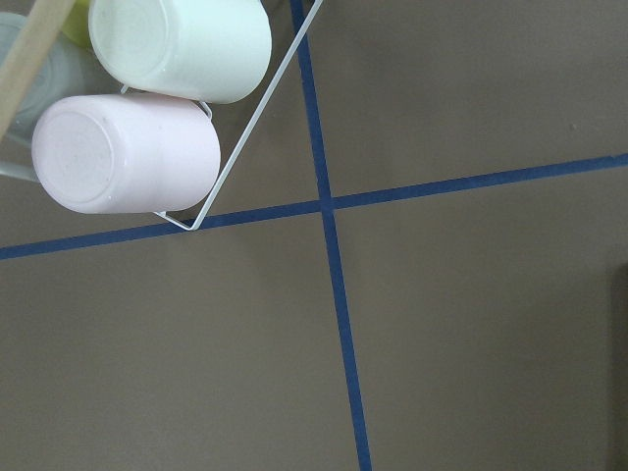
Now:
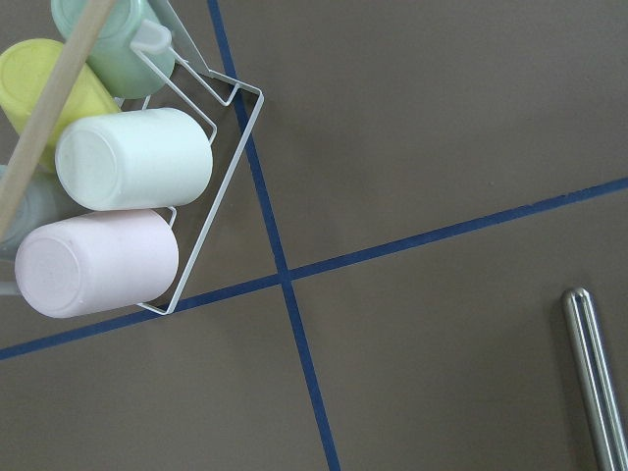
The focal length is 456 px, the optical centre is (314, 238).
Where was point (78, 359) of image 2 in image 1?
[88, 268]
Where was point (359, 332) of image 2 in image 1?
[402, 274]
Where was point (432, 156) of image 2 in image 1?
[511, 86]
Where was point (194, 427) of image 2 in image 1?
[211, 354]
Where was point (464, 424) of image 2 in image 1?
[502, 384]
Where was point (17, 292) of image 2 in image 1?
[31, 177]
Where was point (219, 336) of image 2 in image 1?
[247, 260]
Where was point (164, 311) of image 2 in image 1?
[188, 226]
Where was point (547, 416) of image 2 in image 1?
[590, 386]
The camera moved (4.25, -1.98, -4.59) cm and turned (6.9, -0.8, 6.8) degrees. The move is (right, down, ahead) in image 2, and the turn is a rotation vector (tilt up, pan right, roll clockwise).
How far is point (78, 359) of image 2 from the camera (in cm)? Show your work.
Same point in image 1: (88, 268)
Lens distortion: small
With the camera's turn undone = (88, 268) rotated by (-6.9, 0.8, -6.8) degrees = (100, 350)
Disparity in x = 100 - 78 = 22 px
Pixels from centre = 100 - 314 = -214 px
Depth = (focal length * move right - pixels from centre * move ahead) / disparity = (456 * 4.25 - (-214) * (-4.59)) / 22 = (1938 - 982.26) / 22 = 955.74 / 22 = 43.4 cm
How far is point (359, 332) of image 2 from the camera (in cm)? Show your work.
Same point in image 1: (402, 274)
Lens distortion: small
With the camera's turn undone = (402, 274) rotated by (-6.9, 0.8, -6.8) degrees = (417, 319)
Disparity in x = 417 - 359 = 58 px
Pixels from centre = 417 - 314 = 103 px
Depth = (focal length * move right - pixels from centre * move ahead) / disparity = (456 * 4.25 - 103 * (-4.59)) / 58 = (1938 - (-472.77)) / 58 = 2410.77 / 58 = 41.6 cm
